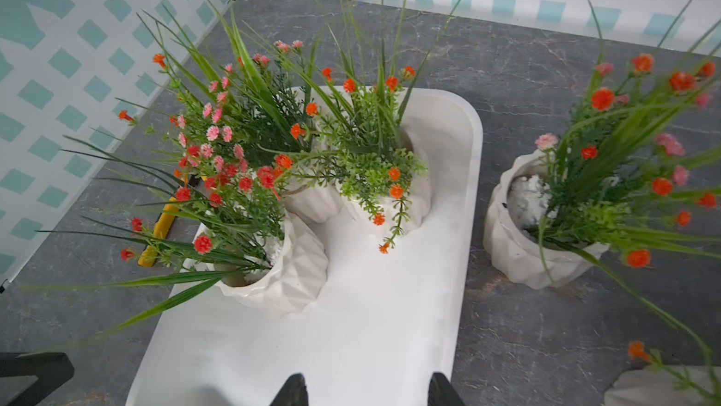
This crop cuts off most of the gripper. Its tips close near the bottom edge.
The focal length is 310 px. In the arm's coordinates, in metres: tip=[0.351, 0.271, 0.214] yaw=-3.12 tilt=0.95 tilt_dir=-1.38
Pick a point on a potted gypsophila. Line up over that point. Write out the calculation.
Potted gypsophila: at (596, 192)
Where the gripper would land: (425, 394)
Gap right in the image ≈ 0.123 m
Gap up in the image ≈ 0.105 m
Image right, in the arm's axes = (cos(yaw), sin(yaw)) = (cos(-3.12), sin(-3.12)) = (-1.000, -0.022)
Image up, in the arm's axes = (-sin(yaw), cos(yaw)) = (0.022, -1.000)
Move = gap right · image right + gap up · image up = 0.123 · (-1.000, -0.022) + 0.105 · (0.022, -1.000) = (-0.121, -0.108) m
Target = tip + move = (0.351, 0.271) + (-0.121, -0.108) = (0.230, 0.163) m
Distance to move = √((-0.121)² + (-0.108)²) = 0.162 m
Lined up before moving (within 0.02 m)? 0.162 ≥ 0.02, so no
